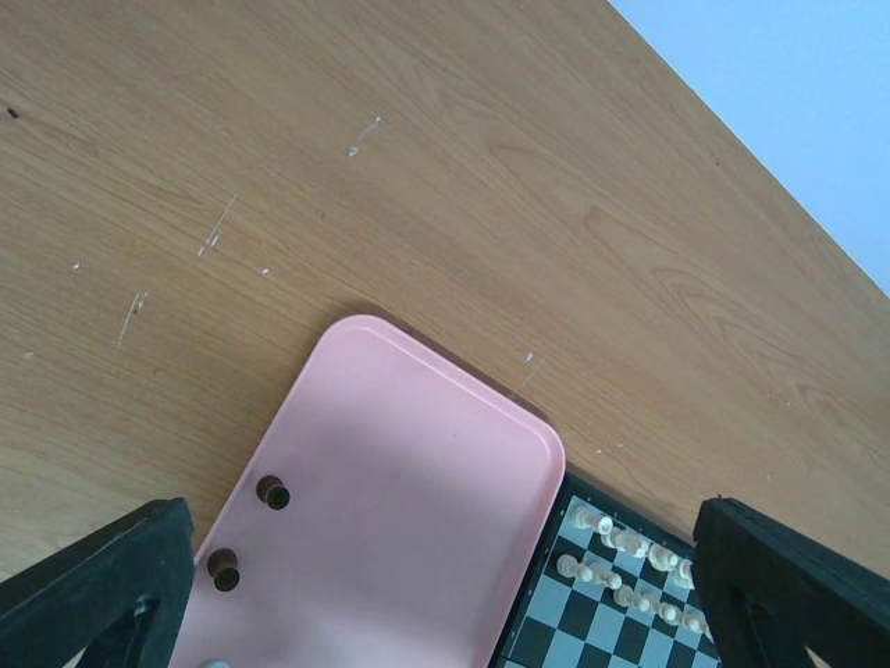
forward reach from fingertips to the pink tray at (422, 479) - 9 inches
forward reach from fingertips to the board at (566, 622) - 8 inches
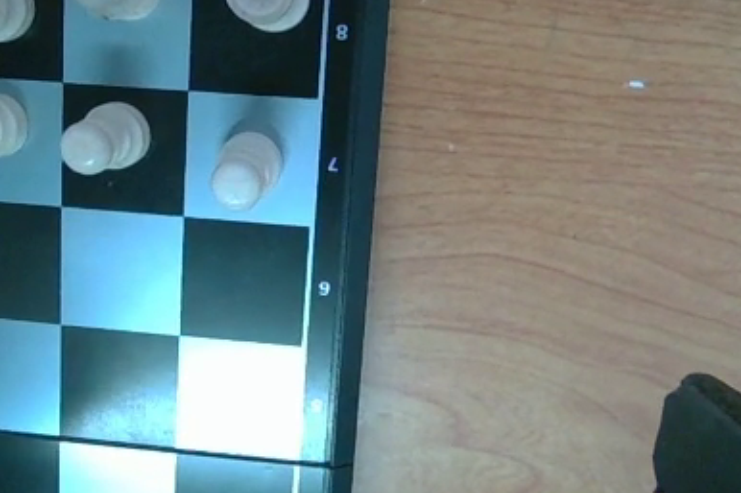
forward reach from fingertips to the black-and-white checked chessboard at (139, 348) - 3 inches
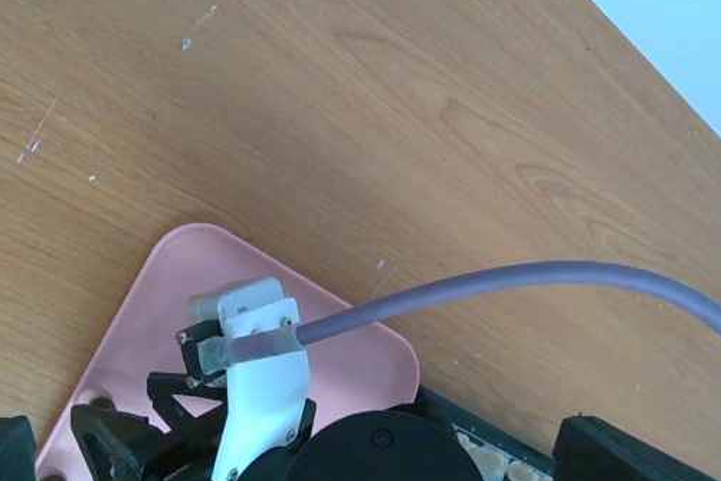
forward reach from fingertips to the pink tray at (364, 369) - 10 inches
